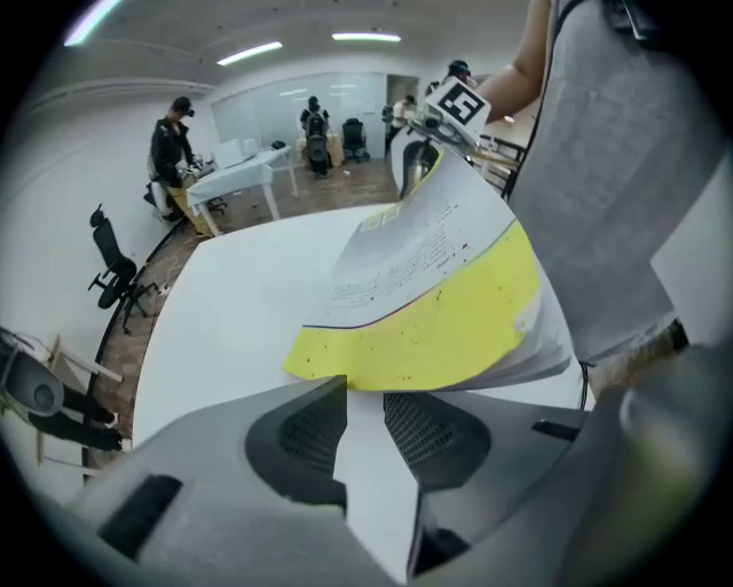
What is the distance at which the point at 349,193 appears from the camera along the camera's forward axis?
7.791ft

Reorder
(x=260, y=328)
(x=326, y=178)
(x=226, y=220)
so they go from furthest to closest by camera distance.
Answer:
(x=326, y=178) → (x=226, y=220) → (x=260, y=328)

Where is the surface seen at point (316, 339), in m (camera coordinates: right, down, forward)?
(-0.046, 0.045, 0.159)

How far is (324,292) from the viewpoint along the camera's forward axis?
0.654 ft

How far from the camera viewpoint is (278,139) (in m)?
3.186

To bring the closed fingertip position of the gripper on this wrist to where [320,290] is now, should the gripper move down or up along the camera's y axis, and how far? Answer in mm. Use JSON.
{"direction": "up", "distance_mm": 56}

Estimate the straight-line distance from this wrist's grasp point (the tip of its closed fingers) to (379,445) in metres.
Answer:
0.067

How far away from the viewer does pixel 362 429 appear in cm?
11.8

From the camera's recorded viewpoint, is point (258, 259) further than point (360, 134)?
No

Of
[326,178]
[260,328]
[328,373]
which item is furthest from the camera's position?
[326,178]

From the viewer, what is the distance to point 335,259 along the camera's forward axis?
0.240 metres

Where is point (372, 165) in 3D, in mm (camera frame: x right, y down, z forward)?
(178, -2929, 3485)

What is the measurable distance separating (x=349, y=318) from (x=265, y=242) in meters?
0.231

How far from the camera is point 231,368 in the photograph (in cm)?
14.4

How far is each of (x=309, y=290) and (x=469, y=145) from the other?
310 millimetres

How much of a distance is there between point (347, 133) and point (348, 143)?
0.260 m

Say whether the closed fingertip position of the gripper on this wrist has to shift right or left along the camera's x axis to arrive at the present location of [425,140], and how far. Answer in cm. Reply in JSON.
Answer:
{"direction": "right", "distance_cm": 8.0}

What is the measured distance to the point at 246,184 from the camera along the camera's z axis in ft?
3.680

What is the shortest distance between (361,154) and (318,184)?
2.116 m

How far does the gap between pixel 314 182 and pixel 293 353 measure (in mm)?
3415

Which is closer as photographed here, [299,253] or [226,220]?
[299,253]

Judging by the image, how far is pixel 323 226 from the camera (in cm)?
30.8

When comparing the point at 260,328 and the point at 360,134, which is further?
the point at 360,134

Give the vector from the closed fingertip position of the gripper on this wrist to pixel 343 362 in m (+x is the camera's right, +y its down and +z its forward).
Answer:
(-0.026, 0.006, 0.029)

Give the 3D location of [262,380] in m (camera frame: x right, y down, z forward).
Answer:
(-0.096, 0.083, 0.140)

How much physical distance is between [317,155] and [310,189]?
1.221m

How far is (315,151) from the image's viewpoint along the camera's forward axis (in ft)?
9.567
